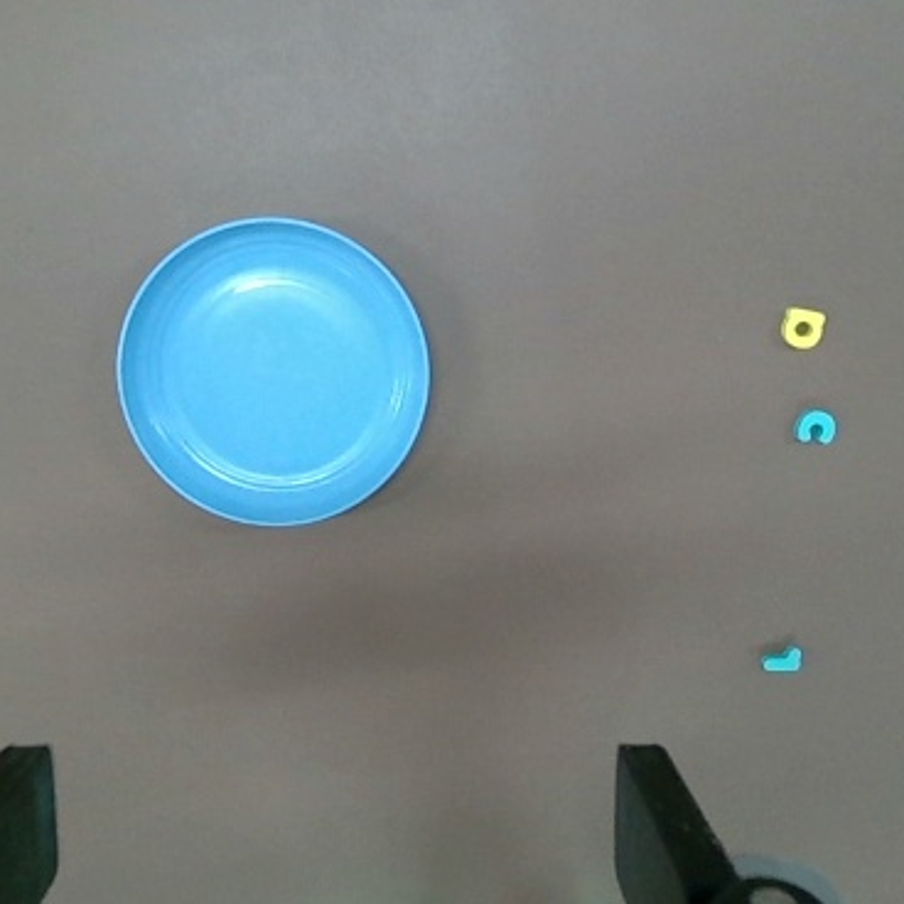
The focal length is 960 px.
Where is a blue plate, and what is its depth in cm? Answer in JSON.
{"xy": [273, 352], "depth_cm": 62.0}
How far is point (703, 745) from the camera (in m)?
0.674
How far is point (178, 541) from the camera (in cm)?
64.7
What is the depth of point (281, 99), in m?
0.598
